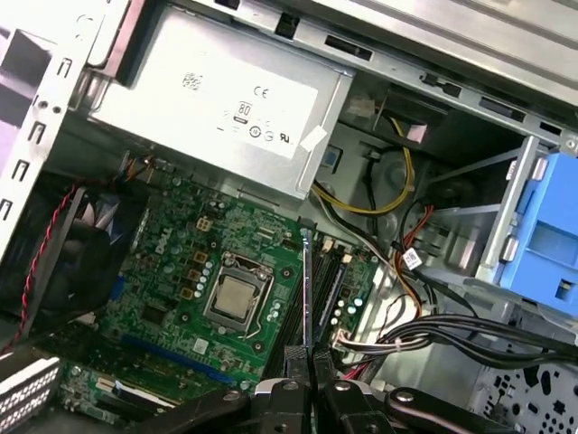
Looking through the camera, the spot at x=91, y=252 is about nine inches away.
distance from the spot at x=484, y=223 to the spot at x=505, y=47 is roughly five inches
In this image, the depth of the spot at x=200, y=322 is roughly thirteen inches.
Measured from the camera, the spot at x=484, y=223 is ten inches away.
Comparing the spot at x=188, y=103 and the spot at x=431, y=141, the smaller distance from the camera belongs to the spot at x=188, y=103.
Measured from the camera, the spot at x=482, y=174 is ten inches away.
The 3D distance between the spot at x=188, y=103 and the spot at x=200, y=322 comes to eight inches.
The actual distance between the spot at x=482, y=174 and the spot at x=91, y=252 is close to eleven inches.
